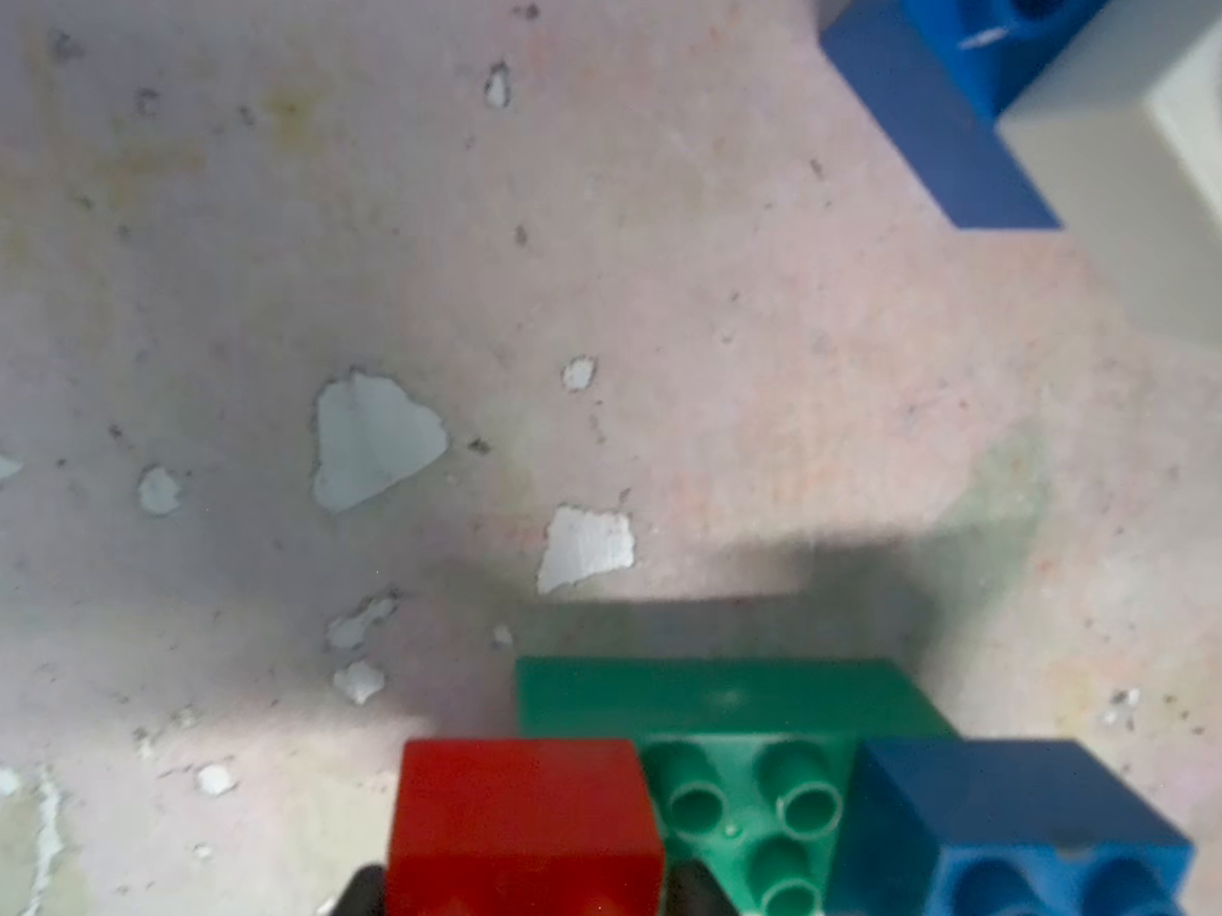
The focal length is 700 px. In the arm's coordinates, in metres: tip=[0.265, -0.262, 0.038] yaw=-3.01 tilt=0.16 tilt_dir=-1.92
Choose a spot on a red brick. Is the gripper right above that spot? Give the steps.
Red brick: at (523, 844)
Where the gripper would land: (529, 872)
Error right in the picture: about -0.002 m
Error up in the picture: about 0.016 m
Picture right, in the arm's axes = (cos(yaw), sin(yaw)) = (cos(-3.01), sin(-3.01)) = (-0.991, -0.131)
Picture up, in the arm's axes = (-sin(yaw), cos(yaw)) = (0.131, -0.991)
Move = error right * picture right + error up * picture up = -0.002 * (-0.991, -0.131) + 0.016 * (0.131, -0.991) = (0.004, -0.016) m
New position = tip + move = (0.265, -0.262) + (0.004, -0.016) = (0.269, -0.278) m
Length of the move = sqrt(0.004^2 + (-0.016)^2) = 0.016 m
Lined up (within 0.02 m)? 0.016 < 0.02, so yes
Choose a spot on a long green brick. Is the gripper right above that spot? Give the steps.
Long green brick: at (732, 756)
Where the gripper would land: (529, 872)
Error right in the picture: about 0.029 m
Error up in the picture: about 0.012 m
Picture right, in the arm's axes = (cos(yaw), sin(yaw)) = (cos(-3.01), sin(-3.01)) = (-0.991, -0.131)
Picture up, in the arm's axes = (-sin(yaw), cos(yaw)) = (0.131, -0.991)
Move = error right * picture right + error up * picture up = 0.029 * (-0.991, -0.131) + 0.012 * (0.131, -0.991) = (-0.027, -0.016) m
New position = tip + move = (0.265, -0.262) + (-0.027, -0.016) = (0.238, -0.278) m
Length of the move = sqrt((-0.027)^2 + (-0.016)^2) = 0.031 m
Lined up (within 0.02 m)? 0.031 >= 0.02, so no
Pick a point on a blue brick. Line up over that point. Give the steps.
Blue brick: at (1005, 887)
Where the gripper would land: (529, 872)
Error right in the picture: about 0.054 m
Error up in the picture: about 0.011 m, after correcting for the viewing angle (in raw pixels, the point is below the landing spot)
Picture right, in the arm's axes = (cos(yaw), sin(yaw)) = (cos(-3.01), sin(-3.01)) = (-0.991, -0.131)
Picture up, in the arm's axes = (-sin(yaw), cos(yaw)) = (0.131, -0.991)
Move = error right * picture right + error up * picture up = 0.054 * (-0.991, -0.131) + 0.011 * (0.131, -0.991) = (-0.052, -0.018) m
New position = tip + move = (0.265, -0.262) + (-0.052, -0.018) = (0.213, -0.280) m
Length of the move = sqrt((-0.052)^2 + (-0.018)^2) = 0.055 m
Lined up before the move (within 0.02 m)? 0.055 >= 0.02, so no
